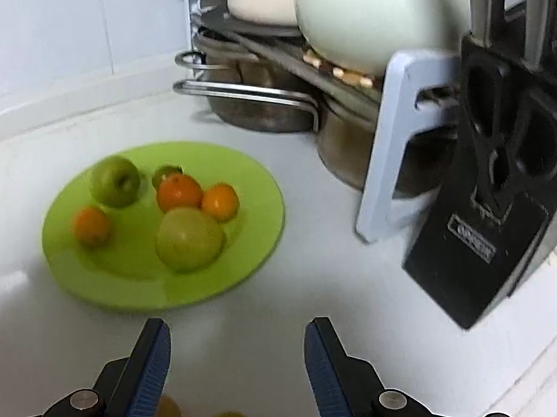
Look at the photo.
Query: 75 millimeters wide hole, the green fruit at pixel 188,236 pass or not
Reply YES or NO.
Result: YES
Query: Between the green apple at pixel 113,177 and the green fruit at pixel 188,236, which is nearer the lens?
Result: The green fruit is the nearer one.
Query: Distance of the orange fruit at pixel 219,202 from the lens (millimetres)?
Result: 327 millimeters from the camera.
